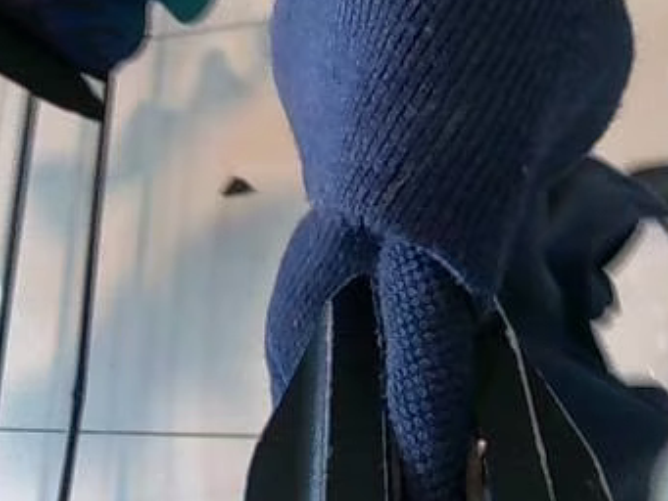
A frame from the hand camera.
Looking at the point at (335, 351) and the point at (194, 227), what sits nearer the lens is the point at (335, 351).
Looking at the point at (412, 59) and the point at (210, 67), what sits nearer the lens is the point at (412, 59).
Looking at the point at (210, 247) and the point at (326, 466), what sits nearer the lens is the point at (326, 466).
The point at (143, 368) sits 95.6 centimetres from the camera.
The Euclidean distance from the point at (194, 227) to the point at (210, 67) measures 21.4 centimetres.
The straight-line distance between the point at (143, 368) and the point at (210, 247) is 16.2 centimetres.
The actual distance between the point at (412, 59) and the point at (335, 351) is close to 3.0 centimetres.
